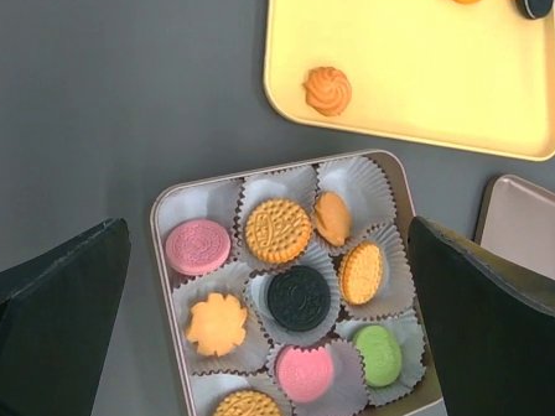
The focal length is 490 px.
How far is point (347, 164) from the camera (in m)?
0.382
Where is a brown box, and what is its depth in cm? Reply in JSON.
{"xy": [180, 370], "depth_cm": 29.3}
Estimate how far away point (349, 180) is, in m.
0.390
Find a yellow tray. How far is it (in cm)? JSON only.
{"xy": [419, 55], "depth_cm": 44.2}
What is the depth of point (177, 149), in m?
0.359
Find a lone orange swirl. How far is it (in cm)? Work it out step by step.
Location: (330, 89)
Opposite edges: (327, 67), (327, 117)
Span in the image = 117 - 67 = 50 px
True span ≈ 4.0 cm
Distance from the camera = focal length * true span / span in the image = 490 * 4.0 / 50 = 39.2 cm
